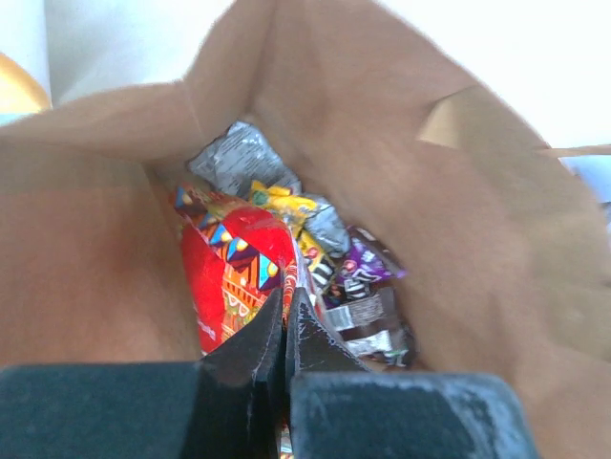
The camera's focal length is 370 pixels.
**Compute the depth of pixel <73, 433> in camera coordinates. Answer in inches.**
1.2

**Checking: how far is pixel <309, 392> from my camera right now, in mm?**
32

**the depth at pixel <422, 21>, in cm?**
43.7

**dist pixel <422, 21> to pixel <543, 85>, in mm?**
194

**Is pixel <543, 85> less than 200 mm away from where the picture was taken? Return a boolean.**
False

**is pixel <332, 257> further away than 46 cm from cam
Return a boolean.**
False

